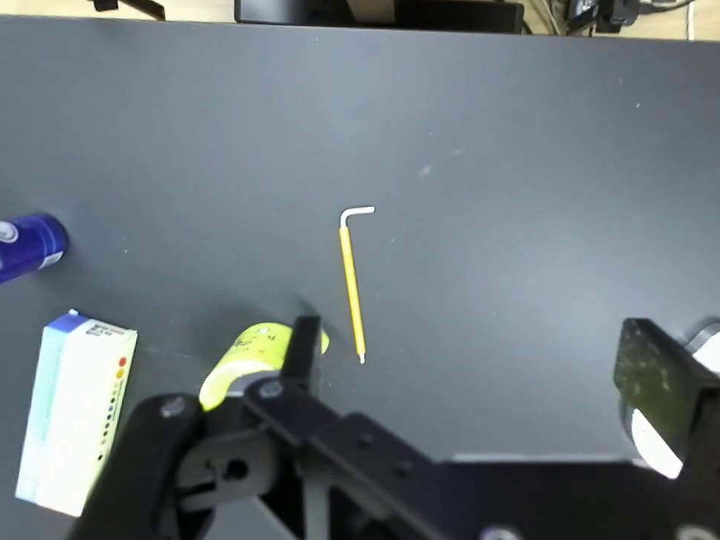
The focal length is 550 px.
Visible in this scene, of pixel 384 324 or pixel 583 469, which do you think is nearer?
pixel 583 469

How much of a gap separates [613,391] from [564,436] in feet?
0.23

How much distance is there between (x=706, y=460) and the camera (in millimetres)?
86

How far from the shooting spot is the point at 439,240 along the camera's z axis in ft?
1.74

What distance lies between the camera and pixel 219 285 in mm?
554

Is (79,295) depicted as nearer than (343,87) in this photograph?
No

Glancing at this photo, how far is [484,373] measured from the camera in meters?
0.56

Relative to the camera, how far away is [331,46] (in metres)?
0.49

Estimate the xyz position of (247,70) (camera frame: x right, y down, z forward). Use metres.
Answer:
(-0.101, -0.180, 0.498)

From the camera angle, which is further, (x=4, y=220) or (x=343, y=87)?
(x=4, y=220)

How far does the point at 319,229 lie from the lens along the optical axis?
1.748 ft

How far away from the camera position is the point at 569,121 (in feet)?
1.62

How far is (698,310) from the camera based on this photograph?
0.53 m

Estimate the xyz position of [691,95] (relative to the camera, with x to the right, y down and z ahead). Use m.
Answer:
(0.293, -0.154, 0.482)

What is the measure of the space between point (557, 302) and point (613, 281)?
57mm

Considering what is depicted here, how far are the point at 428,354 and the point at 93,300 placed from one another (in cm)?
34.6

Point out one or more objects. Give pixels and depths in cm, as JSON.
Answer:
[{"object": "mug", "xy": [255, 346], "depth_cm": 50.1}]

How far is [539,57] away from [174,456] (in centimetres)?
48.3
